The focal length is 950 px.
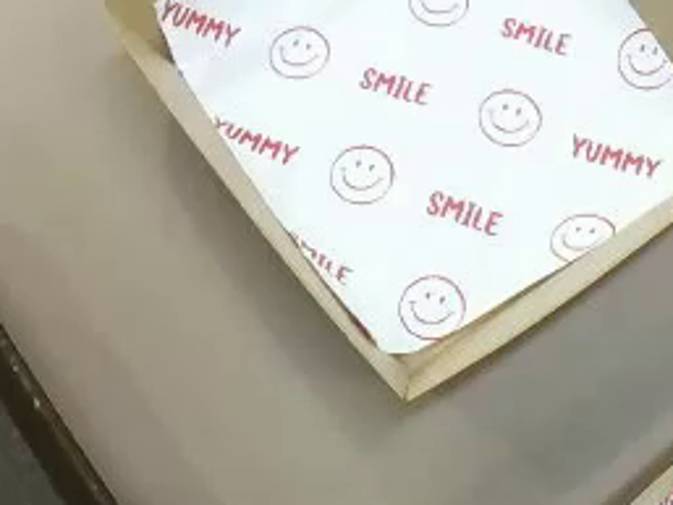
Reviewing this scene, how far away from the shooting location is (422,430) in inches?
9.65

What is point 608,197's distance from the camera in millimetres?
258

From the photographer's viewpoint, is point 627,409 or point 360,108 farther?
point 360,108

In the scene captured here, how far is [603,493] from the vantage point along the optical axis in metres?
0.24

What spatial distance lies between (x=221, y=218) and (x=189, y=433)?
6.1 cm

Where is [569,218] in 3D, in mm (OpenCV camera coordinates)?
(64, -10, 257)

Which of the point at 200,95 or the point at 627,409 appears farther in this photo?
the point at 200,95

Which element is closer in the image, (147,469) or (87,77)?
(147,469)

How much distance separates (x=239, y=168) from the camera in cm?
25.8

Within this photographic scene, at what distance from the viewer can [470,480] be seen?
24.0 centimetres

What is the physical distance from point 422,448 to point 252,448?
4.5 centimetres

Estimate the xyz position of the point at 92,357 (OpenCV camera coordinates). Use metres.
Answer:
(-0.068, 0.028, 0.260)

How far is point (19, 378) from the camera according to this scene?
0.24 metres

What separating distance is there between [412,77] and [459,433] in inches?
4.07

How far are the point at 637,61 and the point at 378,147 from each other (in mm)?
80

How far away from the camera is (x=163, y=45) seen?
0.924ft

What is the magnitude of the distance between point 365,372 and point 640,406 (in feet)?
0.24

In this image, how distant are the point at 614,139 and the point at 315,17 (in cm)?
9.5

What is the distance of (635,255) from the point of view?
255 millimetres

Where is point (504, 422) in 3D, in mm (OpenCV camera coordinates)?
(44, 44, 244)

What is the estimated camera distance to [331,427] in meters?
0.25
